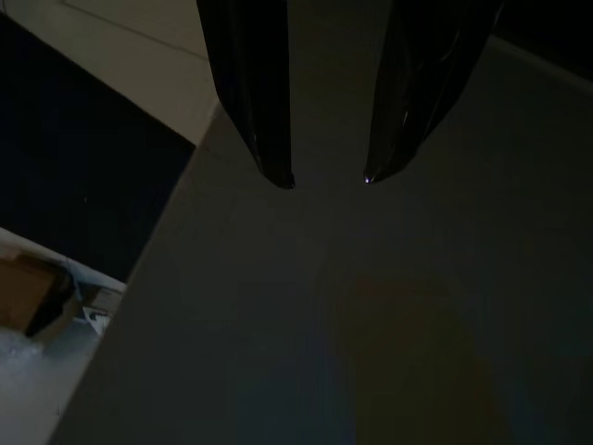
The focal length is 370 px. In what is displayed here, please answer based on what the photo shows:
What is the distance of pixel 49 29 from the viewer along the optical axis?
840 millimetres

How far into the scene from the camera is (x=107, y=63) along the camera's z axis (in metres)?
0.867

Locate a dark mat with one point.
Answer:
(66, 175)

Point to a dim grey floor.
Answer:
(371,324)

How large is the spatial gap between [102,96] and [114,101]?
0.029 m

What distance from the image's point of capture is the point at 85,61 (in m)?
0.869

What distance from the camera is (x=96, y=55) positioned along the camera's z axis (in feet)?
2.827

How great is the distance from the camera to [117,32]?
32.73 inches

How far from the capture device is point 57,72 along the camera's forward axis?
0.883 m

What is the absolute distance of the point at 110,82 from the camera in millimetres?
889

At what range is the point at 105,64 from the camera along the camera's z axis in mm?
870

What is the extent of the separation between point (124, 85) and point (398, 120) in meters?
0.977

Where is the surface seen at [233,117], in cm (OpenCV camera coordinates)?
(-1.5, -2.5, 8.4)

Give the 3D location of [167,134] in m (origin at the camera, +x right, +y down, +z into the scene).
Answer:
(-0.330, -0.240, 0.943)

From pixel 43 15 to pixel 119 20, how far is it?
17.6cm
